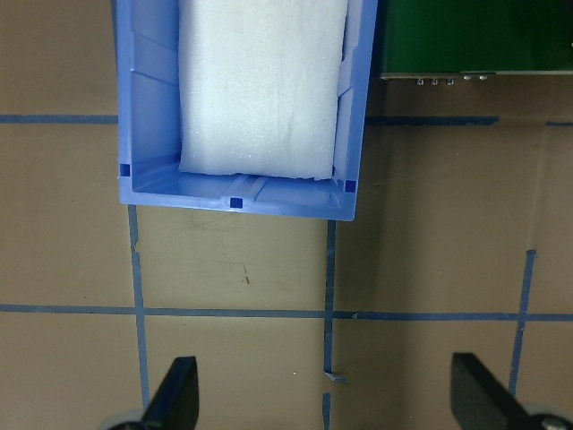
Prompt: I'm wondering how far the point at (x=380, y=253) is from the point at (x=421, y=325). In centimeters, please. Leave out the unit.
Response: 10.9

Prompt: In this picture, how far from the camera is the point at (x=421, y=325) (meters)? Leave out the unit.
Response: 0.521

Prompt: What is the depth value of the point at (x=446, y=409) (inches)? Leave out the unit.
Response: 21.5

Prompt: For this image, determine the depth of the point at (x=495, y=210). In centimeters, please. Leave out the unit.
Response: 48.6

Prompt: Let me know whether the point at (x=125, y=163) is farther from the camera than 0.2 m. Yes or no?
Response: Yes.

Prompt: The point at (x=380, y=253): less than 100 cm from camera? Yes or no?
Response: Yes.

